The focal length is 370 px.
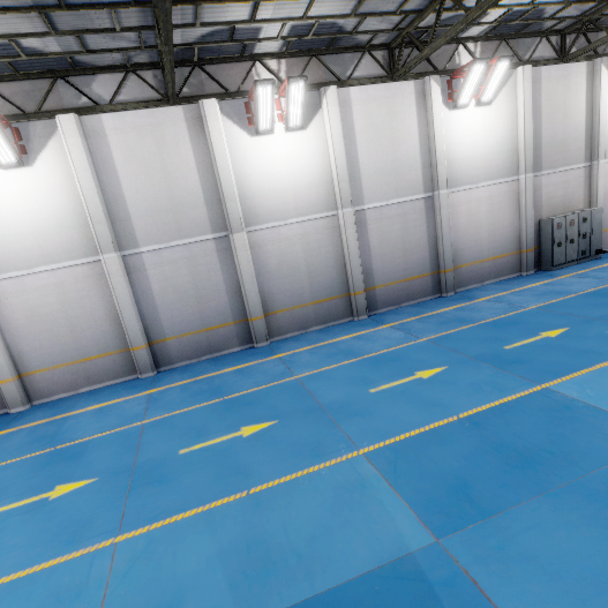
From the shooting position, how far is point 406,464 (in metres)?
5.74

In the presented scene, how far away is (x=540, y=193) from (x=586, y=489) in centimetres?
1489

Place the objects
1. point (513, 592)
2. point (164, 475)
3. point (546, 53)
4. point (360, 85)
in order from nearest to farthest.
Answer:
point (513, 592) < point (164, 475) < point (360, 85) < point (546, 53)

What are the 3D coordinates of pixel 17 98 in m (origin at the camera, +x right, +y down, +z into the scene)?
(-7.86, -5.60, 10.31)

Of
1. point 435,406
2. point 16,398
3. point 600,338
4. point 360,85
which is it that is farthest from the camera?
point 360,85

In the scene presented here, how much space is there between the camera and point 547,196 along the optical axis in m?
16.4

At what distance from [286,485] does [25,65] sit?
1227 centimetres

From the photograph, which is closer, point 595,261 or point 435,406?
point 435,406

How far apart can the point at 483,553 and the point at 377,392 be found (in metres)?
4.27

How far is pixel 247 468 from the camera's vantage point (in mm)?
6305

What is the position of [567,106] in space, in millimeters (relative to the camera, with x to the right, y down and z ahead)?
(10719, -7990, 15958)

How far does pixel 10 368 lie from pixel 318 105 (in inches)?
506

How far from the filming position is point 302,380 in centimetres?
963

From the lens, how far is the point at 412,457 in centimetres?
589

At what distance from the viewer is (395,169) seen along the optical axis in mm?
14011

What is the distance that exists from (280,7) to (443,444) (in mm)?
10903

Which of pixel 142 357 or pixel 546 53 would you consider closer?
pixel 142 357

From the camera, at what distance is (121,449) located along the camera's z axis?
25.3ft

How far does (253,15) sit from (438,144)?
775 cm

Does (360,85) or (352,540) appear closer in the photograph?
(352,540)

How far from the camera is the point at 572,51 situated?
51.5 feet

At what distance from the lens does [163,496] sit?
234 inches

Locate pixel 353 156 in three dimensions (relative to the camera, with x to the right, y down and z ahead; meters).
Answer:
(1.73, -5.16, 13.45)
